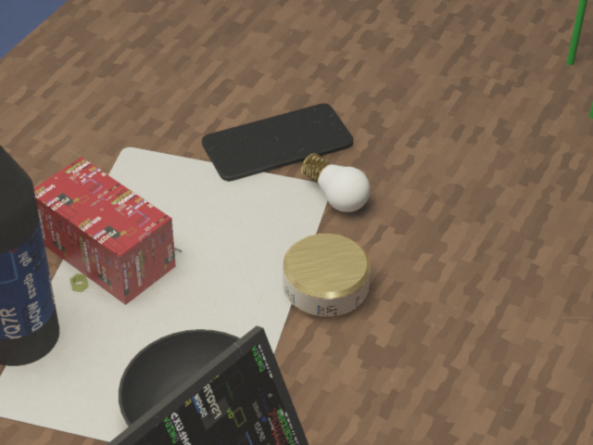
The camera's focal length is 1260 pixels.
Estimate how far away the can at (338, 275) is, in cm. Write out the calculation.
Actual span ≈ 8.3 cm
Opposite edges: (283, 275), (370, 275)
Span in pixels = 370 − 283 = 87 px
Distance from the camera = focal length × actual span ÷ span in pixels = 1260 × 8.3 ÷ 87 = 120.2 cm
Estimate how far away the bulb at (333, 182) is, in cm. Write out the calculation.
Actual span ≈ 3.6 cm
Opposite edges: (324, 192), (349, 167)
Span in pixels = √((349 − 324)² + (192 − 167)²) = 35 px
Distance from the camera = focal length × actual span ÷ span in pixels = 1260 × 3.6 ÷ 35 = 129.6 cm
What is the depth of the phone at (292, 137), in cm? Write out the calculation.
Actual span ≈ 15.6 cm
Opposite edges: (211, 160), (343, 124)
Span in pixels = √((343 − 211)² + (160 − 124)²) = 137 px
Distance from the camera = focal length × actual span ÷ span in pixels = 1260 × 15.6 ÷ 137 = 143.5 cm
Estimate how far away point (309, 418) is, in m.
1.133
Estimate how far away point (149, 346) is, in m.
1.145
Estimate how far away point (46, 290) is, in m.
1.135
